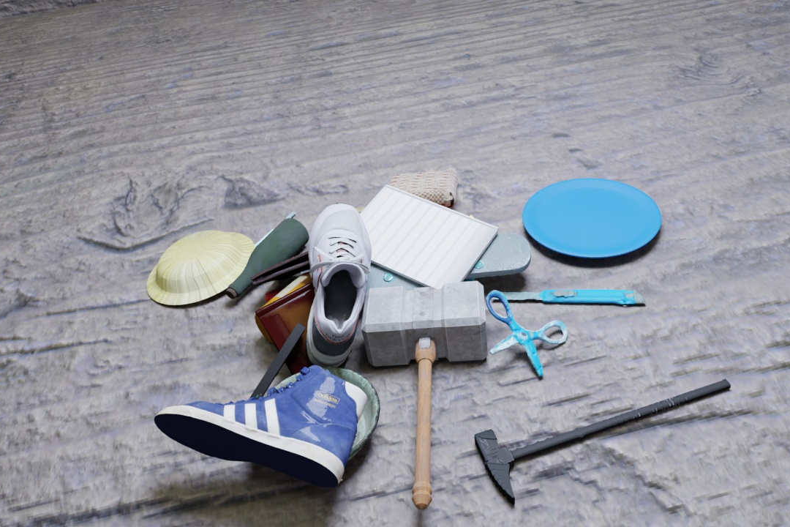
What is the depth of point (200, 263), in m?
1.091
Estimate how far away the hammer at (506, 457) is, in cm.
80.3
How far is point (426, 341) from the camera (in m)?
0.785
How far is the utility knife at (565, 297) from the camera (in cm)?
98.7
